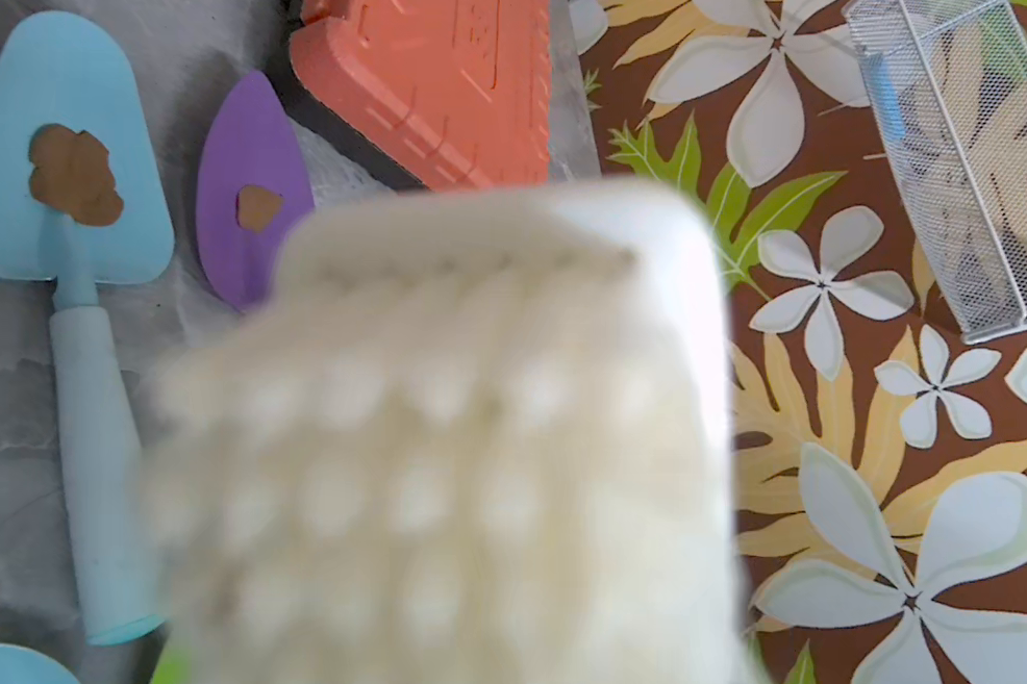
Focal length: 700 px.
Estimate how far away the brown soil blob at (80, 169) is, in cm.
24.2
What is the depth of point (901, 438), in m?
0.630
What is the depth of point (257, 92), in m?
0.321
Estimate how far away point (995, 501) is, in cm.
59.0
